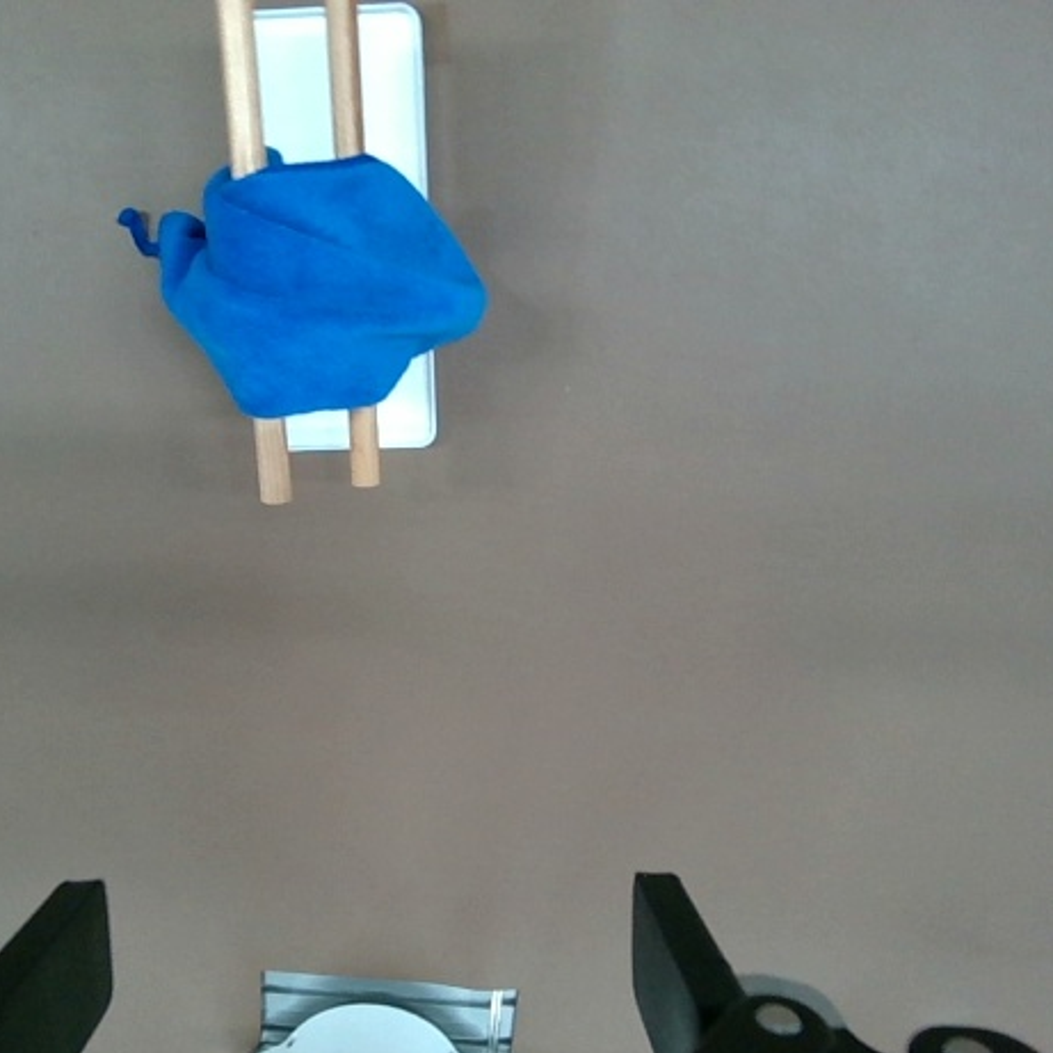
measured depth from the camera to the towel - 388 millimetres
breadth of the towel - 131 millimetres
